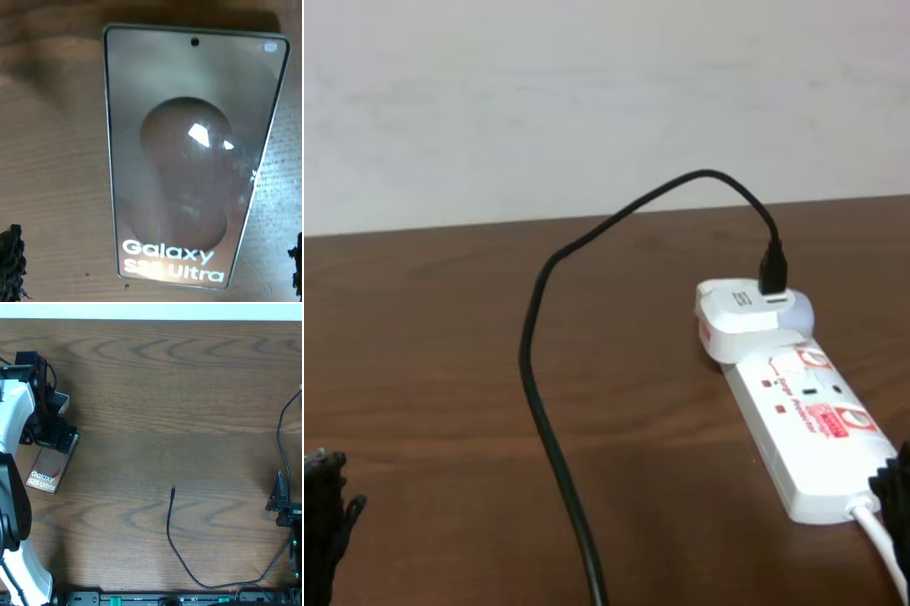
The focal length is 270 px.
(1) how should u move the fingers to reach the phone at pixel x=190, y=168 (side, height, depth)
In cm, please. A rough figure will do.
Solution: right by 1 cm, then up by 0 cm, then forward by 5 cm
